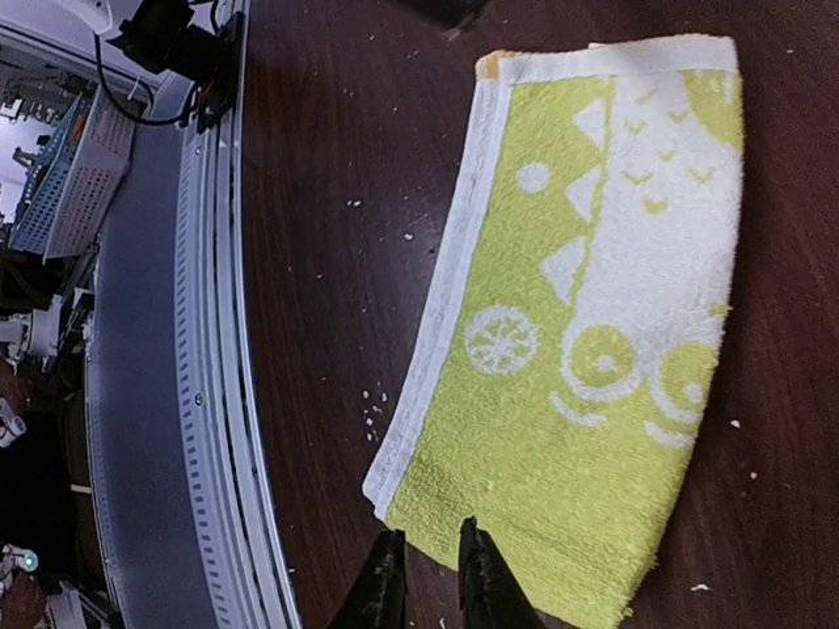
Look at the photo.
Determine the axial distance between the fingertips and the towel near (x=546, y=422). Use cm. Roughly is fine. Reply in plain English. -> The towel near (x=546, y=422) is 7 cm ahead.
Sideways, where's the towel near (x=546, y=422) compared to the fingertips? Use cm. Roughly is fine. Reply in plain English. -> 5 cm right, roughly.
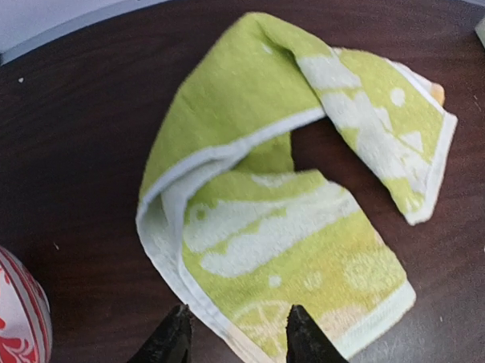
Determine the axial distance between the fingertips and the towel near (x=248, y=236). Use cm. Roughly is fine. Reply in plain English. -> The towel near (x=248, y=236) is 7 cm ahead.
